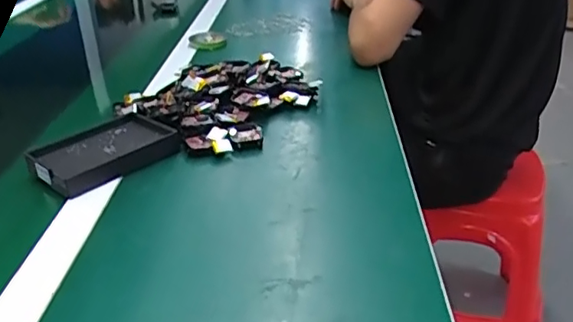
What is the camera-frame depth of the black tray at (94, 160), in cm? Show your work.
Edges: (39, 179), (172, 128)
Physical span across the view ≈ 15.6 cm
Span in the image = √((172 - 39)² + (179 - 128)²) = 142 px
Focal length ≈ 560 px
Depth = focal length × physical span / span in the image = 560 × 15.6 / 142 = 61.5 cm
